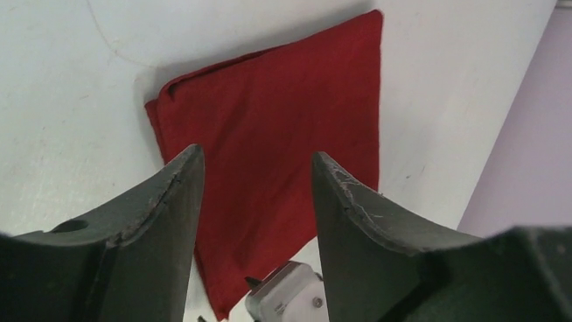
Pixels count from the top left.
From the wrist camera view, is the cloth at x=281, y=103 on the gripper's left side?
no
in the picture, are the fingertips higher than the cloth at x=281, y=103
no
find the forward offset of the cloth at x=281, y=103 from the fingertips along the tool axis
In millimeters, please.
132
